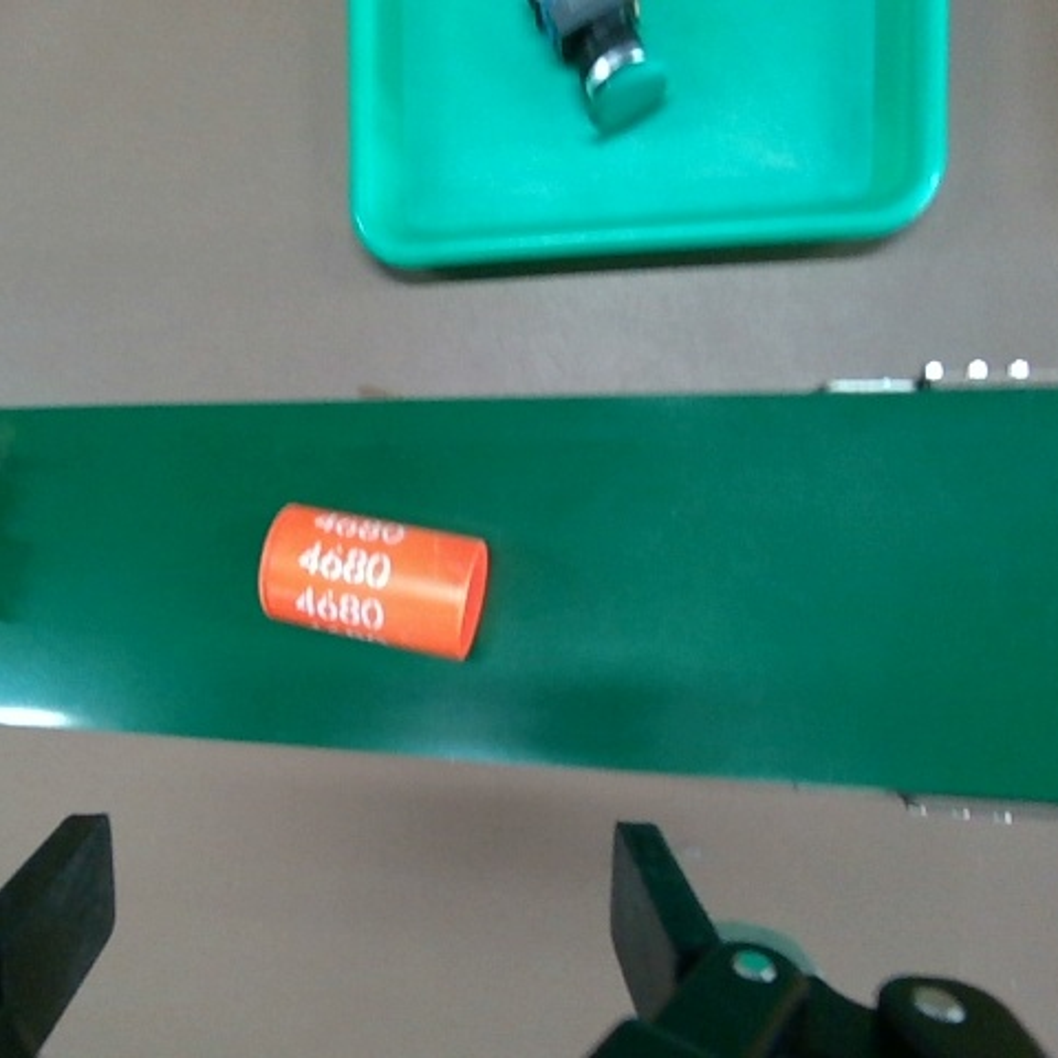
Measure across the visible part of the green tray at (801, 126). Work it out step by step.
Real span: about 25.4 cm
Edge pixels: (351, 134), (944, 134)
Span in the image = 944 - 351 = 593 px
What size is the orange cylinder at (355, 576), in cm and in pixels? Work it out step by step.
Real span: about 8.5 cm
Edge pixels: (263, 557), (481, 602)
Span in the image = sqrt((481 - 263)^2 + (602 - 557)^2) = 223 px
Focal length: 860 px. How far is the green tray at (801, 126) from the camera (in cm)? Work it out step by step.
Depth = focal length * real span / span in the image = 860 * 25.4 / 593 = 36.8 cm
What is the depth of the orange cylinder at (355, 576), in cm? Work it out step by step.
Depth = focal length * real span / span in the image = 860 * 8.5 / 223 = 32.8 cm
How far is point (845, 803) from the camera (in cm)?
38.7
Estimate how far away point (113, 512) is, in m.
0.38
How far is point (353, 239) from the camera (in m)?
0.42
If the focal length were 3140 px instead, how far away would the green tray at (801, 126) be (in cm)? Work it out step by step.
Depth = focal length * real span / span in the image = 3140 * 25.4 / 593 = 134.5 cm
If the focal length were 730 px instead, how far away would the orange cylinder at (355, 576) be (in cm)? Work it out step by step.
Depth = focal length * real span / span in the image = 730 * 8.5 / 223 = 27.8 cm
